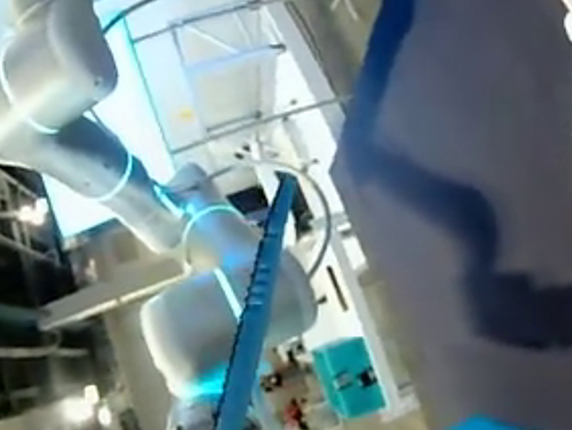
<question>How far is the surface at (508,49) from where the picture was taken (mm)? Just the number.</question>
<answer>366</answer>
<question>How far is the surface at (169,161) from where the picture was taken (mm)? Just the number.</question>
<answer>1969</answer>
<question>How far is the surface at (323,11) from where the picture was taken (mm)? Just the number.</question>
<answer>2538</answer>
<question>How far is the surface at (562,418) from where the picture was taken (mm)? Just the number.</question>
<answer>405</answer>
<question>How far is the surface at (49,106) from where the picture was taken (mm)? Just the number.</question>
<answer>387</answer>
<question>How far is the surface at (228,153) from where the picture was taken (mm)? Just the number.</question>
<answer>4199</answer>
